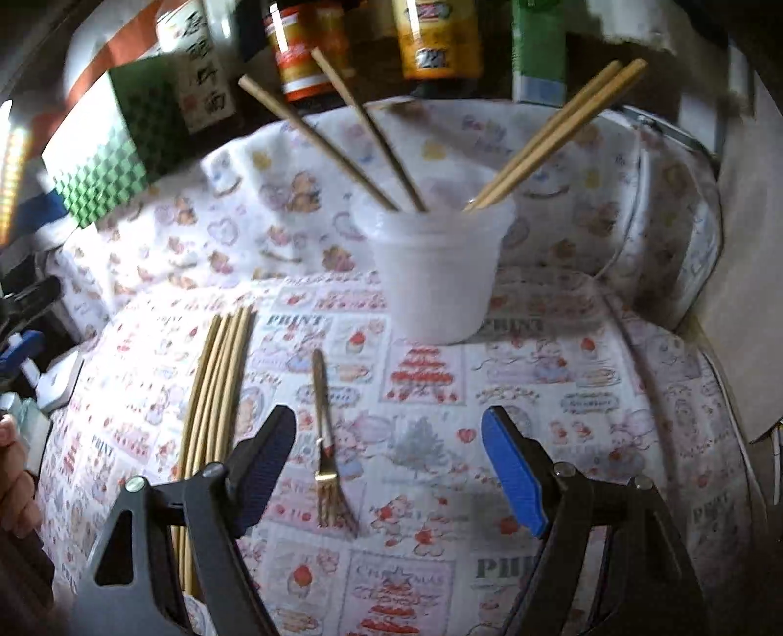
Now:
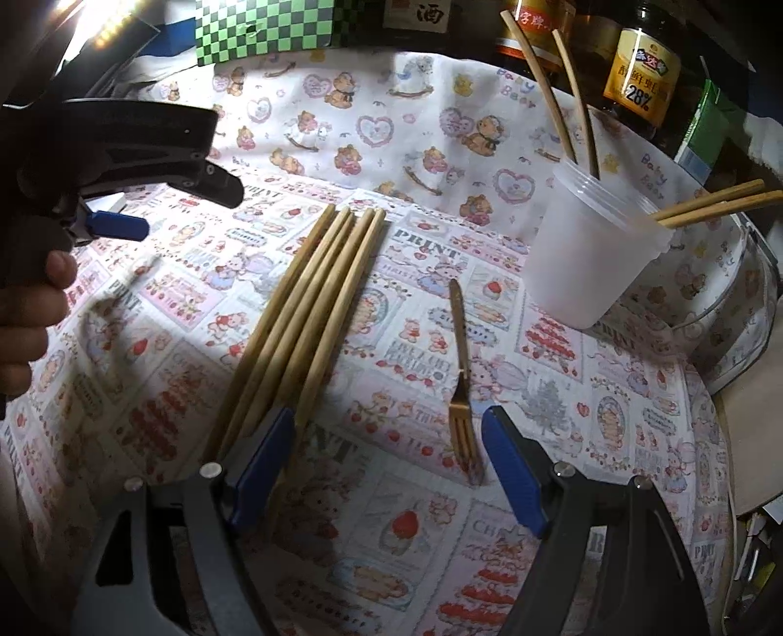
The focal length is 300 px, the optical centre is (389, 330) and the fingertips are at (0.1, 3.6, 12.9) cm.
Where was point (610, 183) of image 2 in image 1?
[439, 174]
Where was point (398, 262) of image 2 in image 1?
[270, 352]
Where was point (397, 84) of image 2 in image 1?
[216, 186]
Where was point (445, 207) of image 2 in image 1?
[311, 269]
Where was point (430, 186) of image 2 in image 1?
[289, 257]
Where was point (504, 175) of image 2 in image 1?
[341, 218]
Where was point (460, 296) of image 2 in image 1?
[322, 365]
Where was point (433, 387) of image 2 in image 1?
[304, 462]
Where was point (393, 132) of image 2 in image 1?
[237, 227]
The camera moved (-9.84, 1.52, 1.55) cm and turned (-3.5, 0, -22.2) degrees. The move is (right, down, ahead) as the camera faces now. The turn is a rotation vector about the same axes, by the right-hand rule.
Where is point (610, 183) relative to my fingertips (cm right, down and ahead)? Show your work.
Same point in image 1: (439, 174)
Lens distortion: too large to triangulate
Depth: about 17.4 cm
Right of the camera: about 18.1 cm
Down from the camera: about -12.0 cm
From the fingertips = (right, down, depth) - fingertips = (18.1, -12.0, 17.4) - (0.1, 3.6, 12.9) = (18.0, -15.6, 4.5) cm
Between the fingers? no
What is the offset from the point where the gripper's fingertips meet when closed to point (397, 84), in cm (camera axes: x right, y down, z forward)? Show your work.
Same point in image 1: (216, 186)
Lens distortion: too large to triangulate
Depth: about 18.6 cm
Right of the camera: about 0.7 cm
Down from the camera: about -20.3 cm
From the fingertips = (right, down, depth) - fingertips = (0.7, -20.3, 18.6) - (0.1, 3.6, 12.9) = (0.6, -23.9, 5.7) cm
Between the fingers? no
